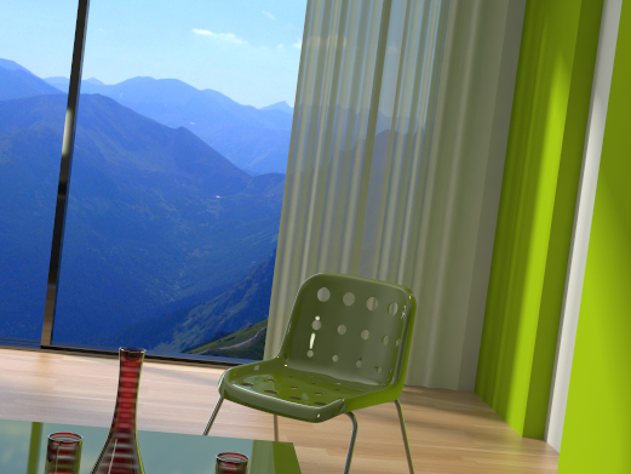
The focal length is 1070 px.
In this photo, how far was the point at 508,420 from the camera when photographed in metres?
5.06

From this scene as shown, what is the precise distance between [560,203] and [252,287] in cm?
725

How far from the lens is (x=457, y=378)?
554 cm

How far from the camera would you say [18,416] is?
4.26 m

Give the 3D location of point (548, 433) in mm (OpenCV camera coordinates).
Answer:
(1046, 883, 4788)

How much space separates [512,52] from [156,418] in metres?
2.64

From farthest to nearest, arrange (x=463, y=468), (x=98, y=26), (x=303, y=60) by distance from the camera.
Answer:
(x=98, y=26) → (x=303, y=60) → (x=463, y=468)

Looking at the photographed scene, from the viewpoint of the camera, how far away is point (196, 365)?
218 inches

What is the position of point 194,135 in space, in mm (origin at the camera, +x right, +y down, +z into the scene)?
(-1290, -1091, 11589)

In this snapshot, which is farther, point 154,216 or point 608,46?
point 154,216

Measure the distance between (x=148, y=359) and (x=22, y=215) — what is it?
633 centimetres

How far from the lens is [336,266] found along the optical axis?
547 cm

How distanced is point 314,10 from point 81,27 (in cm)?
115

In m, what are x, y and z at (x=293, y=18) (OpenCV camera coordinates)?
(-0.23, -2.34, 11.51)

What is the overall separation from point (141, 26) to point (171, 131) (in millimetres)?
1144

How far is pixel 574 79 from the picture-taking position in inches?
185

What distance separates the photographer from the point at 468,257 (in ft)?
18.1

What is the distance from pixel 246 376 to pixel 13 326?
856cm

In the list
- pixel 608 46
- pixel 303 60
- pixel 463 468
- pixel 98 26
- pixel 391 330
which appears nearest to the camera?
pixel 391 330

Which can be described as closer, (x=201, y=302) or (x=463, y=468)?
(x=463, y=468)

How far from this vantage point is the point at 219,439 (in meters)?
2.98

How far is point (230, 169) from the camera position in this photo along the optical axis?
38.2 ft

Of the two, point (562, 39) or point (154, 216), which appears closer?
point (562, 39)
